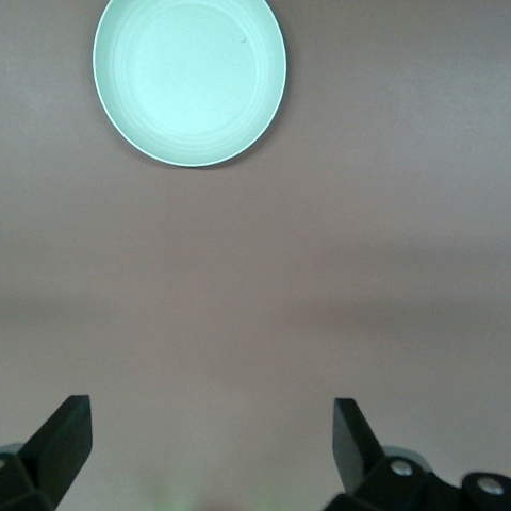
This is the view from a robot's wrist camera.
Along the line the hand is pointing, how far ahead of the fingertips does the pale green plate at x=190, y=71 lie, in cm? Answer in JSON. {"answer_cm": 37.0}
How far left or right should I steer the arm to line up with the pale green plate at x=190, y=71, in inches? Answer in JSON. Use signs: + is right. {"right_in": -2.0}
